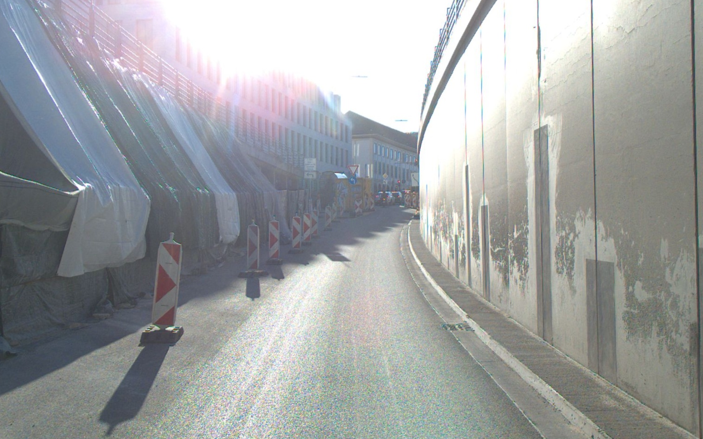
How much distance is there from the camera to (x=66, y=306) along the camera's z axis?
1064 centimetres

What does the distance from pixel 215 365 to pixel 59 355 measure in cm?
185

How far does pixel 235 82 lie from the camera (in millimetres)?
73814

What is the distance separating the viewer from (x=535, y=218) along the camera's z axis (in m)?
9.57

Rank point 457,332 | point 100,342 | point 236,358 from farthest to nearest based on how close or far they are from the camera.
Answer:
1. point 457,332
2. point 100,342
3. point 236,358

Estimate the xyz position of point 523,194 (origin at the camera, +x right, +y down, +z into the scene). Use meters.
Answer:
(2.32, -0.32, 10.13)

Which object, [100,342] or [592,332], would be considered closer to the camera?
[592,332]

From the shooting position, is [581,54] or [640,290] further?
[581,54]

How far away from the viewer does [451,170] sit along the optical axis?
706 inches

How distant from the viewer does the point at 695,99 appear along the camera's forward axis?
16.8ft

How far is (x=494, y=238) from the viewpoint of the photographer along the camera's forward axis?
12.4 meters

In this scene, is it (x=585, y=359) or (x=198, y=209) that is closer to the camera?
(x=585, y=359)

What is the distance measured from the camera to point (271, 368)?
784 centimetres

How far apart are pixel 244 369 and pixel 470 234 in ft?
26.9

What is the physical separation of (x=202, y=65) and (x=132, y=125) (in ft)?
164

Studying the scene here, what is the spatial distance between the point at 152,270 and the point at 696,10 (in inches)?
465

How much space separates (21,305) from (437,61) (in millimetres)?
16178

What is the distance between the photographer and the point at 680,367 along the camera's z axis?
5458 mm

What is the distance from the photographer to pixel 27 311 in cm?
939

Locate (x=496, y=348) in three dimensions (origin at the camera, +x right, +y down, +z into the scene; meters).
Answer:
(1.77, 1.50, 9.10)

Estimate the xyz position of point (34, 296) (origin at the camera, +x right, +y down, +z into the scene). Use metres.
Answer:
(-4.12, 0.95, 9.63)

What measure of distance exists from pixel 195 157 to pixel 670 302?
17.3m

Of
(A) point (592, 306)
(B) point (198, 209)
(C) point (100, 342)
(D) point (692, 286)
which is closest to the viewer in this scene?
(D) point (692, 286)
